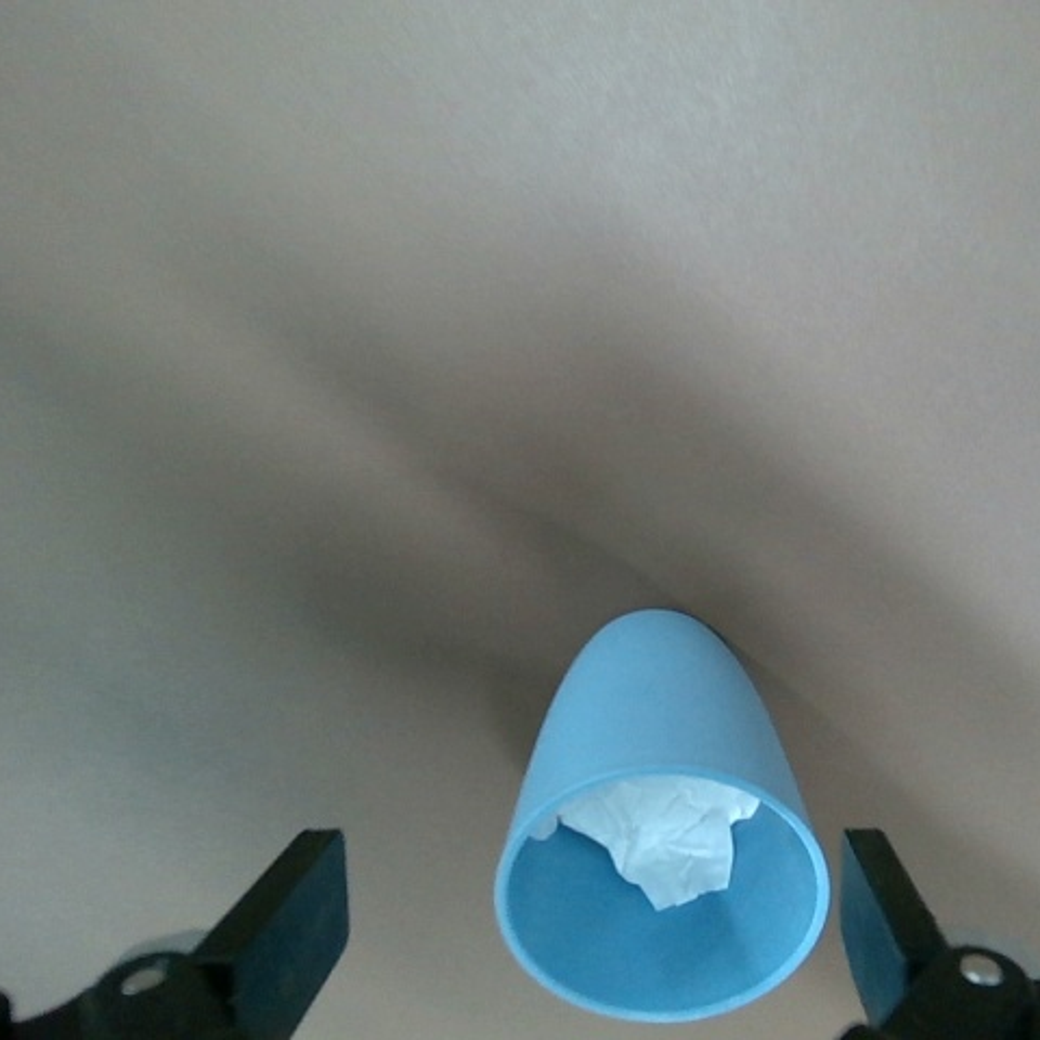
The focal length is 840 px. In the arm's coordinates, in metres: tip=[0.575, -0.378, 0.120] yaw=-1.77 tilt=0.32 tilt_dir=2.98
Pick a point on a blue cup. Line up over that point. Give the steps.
Blue cup: at (657, 698)
Where the gripper would land: (599, 767)
Error right in the picture ≈ 0.013 m
Error up in the picture ≈ -0.004 m
Picture right, in the arm's axes = (cos(yaw), sin(yaw)) = (cos(-1.77), sin(-1.77)) = (-0.198, -0.980)
Picture up, in the arm's axes = (-sin(yaw), cos(yaw)) = (0.980, -0.198)
Move = error right × picture right + error up × picture up = 0.013 × (-0.198, -0.980) + (-0.004) × (0.980, -0.198) = (-0.006, -0.012) m
Goal = tip + move = (0.575, -0.378) + (-0.006, -0.012) = (0.569, -0.390) m
Distance to move = √((-0.006)² + (-0.012)²) = 0.013 m
Lined up already (within 0.02 m)? 0.013 < 0.02, so yes
